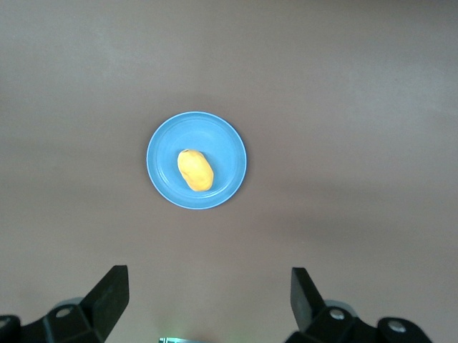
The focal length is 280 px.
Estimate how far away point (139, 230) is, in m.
0.607
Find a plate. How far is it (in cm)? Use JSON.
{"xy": [201, 131], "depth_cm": 55.5}
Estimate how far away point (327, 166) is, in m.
0.577
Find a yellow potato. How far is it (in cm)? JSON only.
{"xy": [196, 171], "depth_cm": 52.2}
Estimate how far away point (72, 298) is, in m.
0.639
